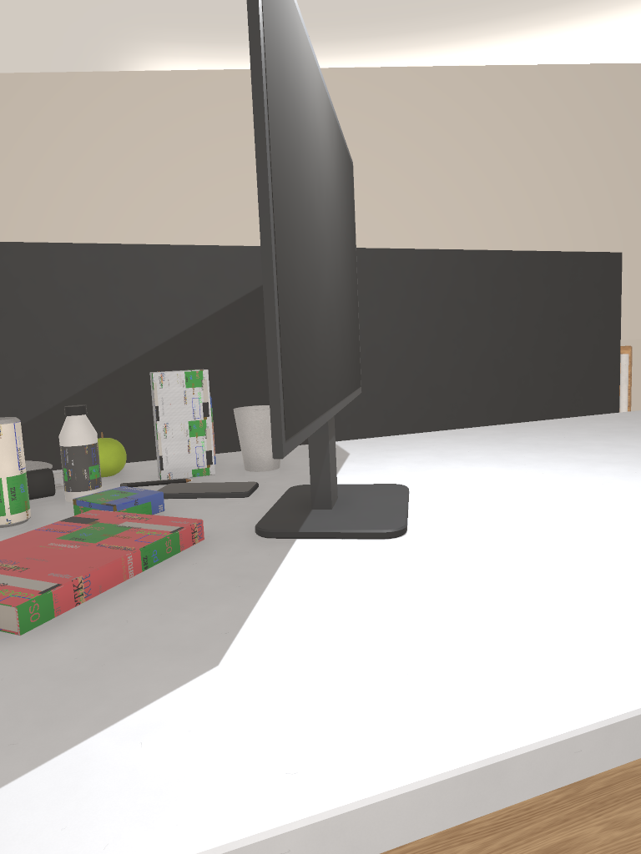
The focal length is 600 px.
What depth would a depth sensor at the camera report for the box near (183, 424)? In m, please. Format: JSON Answer: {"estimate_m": 0.979}
What depth would a depth sensor at the camera report for the point at (441, 711)? In m, please. Format: JSON Answer: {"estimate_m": 0.329}
What depth would a depth sensor at the camera report for the monitor near (309, 283)? In m, please. Format: JSON Answer: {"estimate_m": 0.545}
What depth would a depth sensor at the camera report for the cup near (255, 438)? In m, please. Format: JSON Answer: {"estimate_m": 1.003}
What depth would a depth sensor at the camera report for the bottle near (79, 454)? In m, please. Format: JSON Answer: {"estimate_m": 0.850}
What depth would a depth sensor at the camera report for the point at (290, 430)? In m, please. Format: JSON Answer: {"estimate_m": 0.449}
Estimate how far the point at (53, 526) lies from the box near (183, 424) in the physical scene. In m, please. Format: JSON Answer: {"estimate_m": 0.352}
